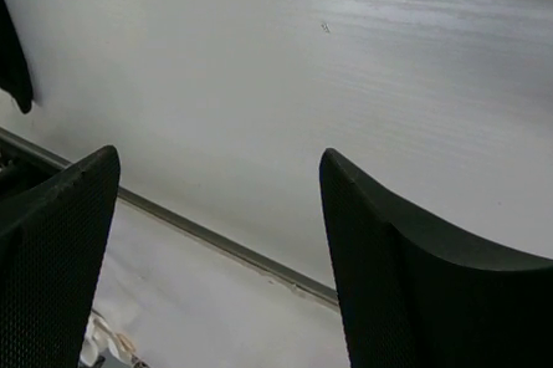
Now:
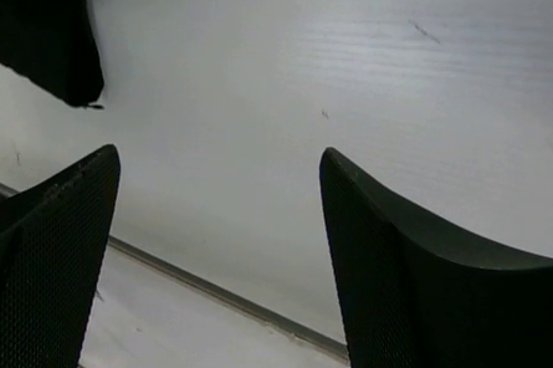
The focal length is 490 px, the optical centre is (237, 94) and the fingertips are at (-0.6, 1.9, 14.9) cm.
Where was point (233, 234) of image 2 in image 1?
[229, 177]
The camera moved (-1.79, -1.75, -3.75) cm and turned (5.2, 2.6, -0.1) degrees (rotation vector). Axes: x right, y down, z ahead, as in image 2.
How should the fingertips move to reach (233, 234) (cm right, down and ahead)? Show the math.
Same point in image 1: (229, 177)
Lens distortion: small
Without the rotation = (229, 177) rotated by (-5.2, -2.6, 0.1) degrees = (206, 224)
Shift in x = 206 - 233 = -27 px
Pixels from centre = 206 - 237 = -31 px
Depth = (focal length * move right - pixels from centre * move ahead) / shift = (490 * (-1.79) - (-31) * (-3.75)) / (-27) = (-877.1 - 116.25) / (-27) = -993.35 / (-27) = 36.8 cm
Right of the camera = (x - centre x) * depth / focal length = (233 - 237) * 36.8 / 490 = -0.3 cm
Down from the camera = (y - centre y) * depth / focal length = (234 - 94) * 36.8 / 490 = 10.5 cm
Offset = (right, down, depth) - fingertips = (-0.3, 10.5, 36.8) - (-0.6, 1.9, 14.9) = (0.3, 8.6, 21.9) cm
Between the fingers? no
